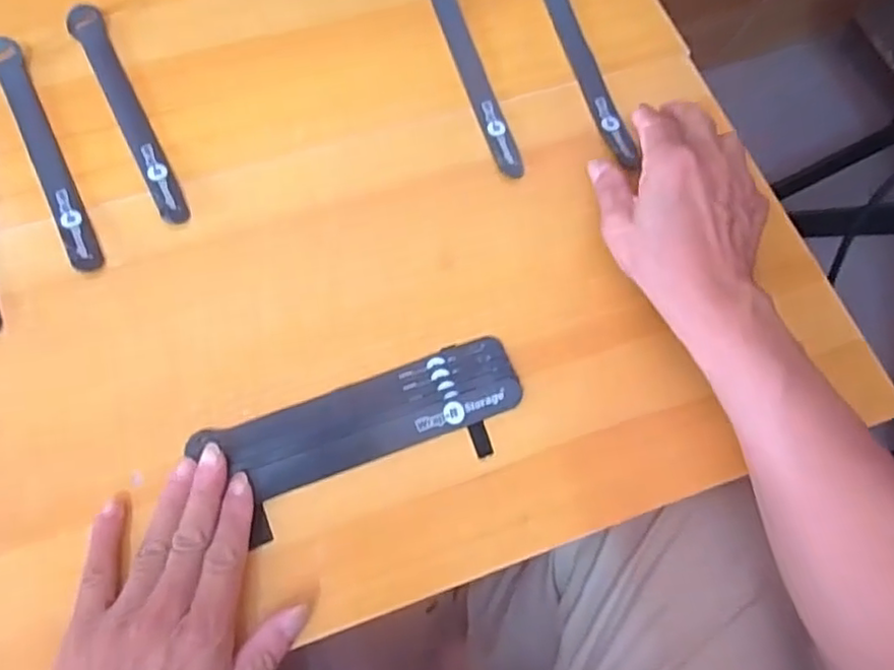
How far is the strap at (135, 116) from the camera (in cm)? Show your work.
Edge pixels: (77, 6), (185, 222)
True size ≈ 16.9 cm
Size in the image = √((185 - 77)² + (222 - 6)²) = 241 px
Focal length ≈ 640 px
Depth = focal length × true size / size in the image = 640 × 16.9 / 241 = 44.9 cm
